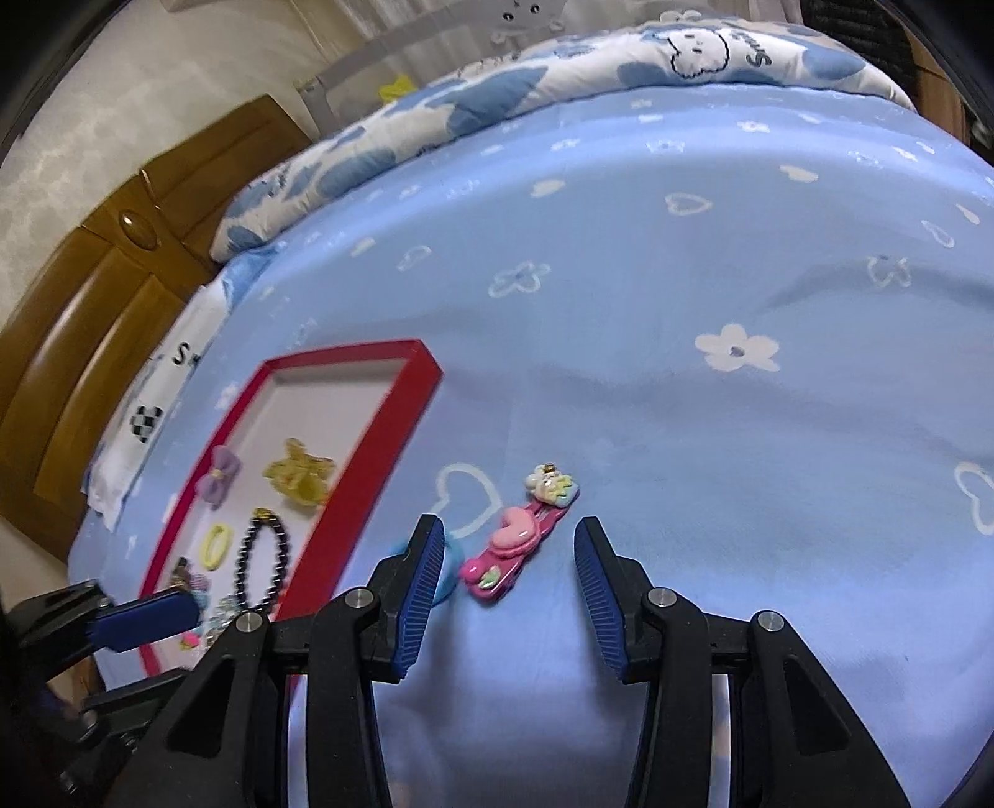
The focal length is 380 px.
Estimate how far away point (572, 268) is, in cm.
22.6
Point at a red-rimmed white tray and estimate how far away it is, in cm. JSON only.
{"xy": [353, 402], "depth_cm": 23.8}
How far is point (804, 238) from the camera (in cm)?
16.5
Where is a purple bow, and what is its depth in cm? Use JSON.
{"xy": [212, 486], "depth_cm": 23.8}
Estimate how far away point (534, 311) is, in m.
0.215
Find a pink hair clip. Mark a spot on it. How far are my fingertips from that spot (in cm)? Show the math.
Where the fingertips would meet: pixel (507, 532), depth ≈ 12.9 cm
Pink hair clip: pixel (491, 573), depth ≈ 12.9 cm
Ahead = object depth − fingertip depth = 12.9 − 12.9 = 0.0 cm
Right of the fingertips ≈ -0.6 cm
Down from the fingertips ≈ 1.6 cm
Distance = √(ahead² + right² + down²) = √(0.0² + (-0.6)² + 1.6²) = 1.7 cm
